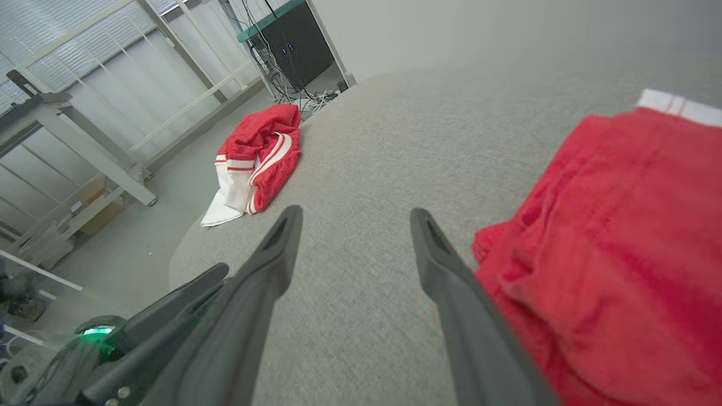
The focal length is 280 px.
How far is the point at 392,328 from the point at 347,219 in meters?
0.105

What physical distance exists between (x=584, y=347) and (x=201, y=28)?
331.6 cm

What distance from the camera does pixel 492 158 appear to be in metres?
0.214

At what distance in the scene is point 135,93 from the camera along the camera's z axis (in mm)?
2417

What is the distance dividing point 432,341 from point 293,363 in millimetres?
94

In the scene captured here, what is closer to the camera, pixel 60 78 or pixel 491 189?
pixel 491 189

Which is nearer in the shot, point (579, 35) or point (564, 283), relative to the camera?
point (564, 283)

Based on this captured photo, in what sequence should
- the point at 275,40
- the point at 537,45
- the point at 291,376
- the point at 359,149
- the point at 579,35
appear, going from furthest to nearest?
the point at 275,40, the point at 537,45, the point at 579,35, the point at 359,149, the point at 291,376

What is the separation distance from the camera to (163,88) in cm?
252.4

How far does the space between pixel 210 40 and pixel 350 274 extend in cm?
319.9

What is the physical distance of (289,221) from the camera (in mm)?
94

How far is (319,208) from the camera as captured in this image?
274 millimetres

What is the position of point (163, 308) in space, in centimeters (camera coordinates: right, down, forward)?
(-12.9, 7.2, 17.9)

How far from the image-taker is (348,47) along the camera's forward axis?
938 millimetres

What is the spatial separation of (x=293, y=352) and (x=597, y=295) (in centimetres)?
17.1

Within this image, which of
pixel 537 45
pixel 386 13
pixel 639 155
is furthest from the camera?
pixel 386 13

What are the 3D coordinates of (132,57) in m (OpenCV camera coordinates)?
(-1.979, -1.251, 2.337)

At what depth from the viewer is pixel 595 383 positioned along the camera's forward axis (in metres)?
0.070

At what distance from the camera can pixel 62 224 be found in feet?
6.839

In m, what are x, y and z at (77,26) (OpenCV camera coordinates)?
(-2.191, -1.357, 2.015)

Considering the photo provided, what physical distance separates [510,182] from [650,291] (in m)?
0.120

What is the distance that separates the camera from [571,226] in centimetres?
9.8

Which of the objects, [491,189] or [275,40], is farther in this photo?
[275,40]
